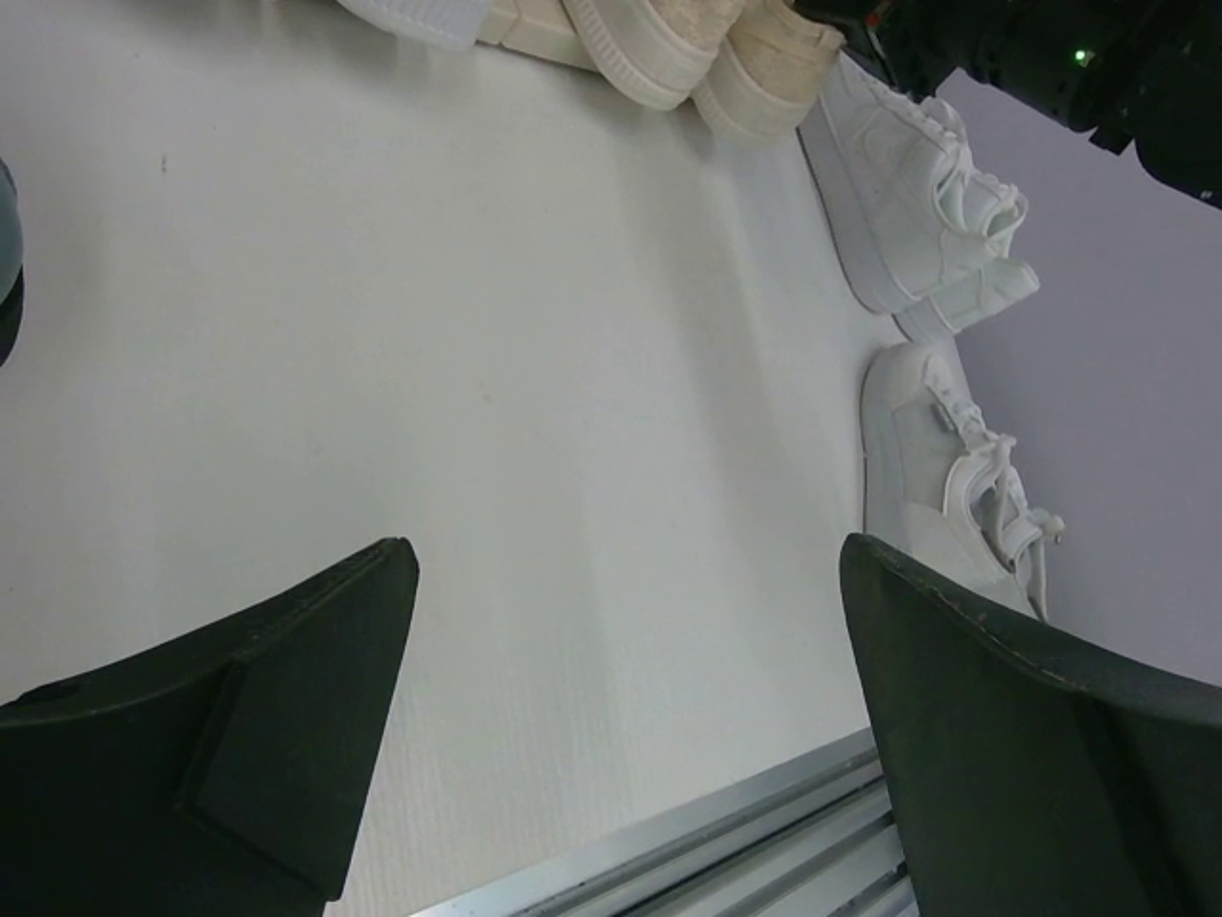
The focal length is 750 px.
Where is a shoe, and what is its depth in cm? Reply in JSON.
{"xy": [948, 505], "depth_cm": 51.0}
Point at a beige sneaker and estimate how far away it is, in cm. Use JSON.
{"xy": [652, 46], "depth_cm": 40.8}
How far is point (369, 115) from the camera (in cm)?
34.2
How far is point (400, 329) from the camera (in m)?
0.321
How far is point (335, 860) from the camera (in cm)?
11.0
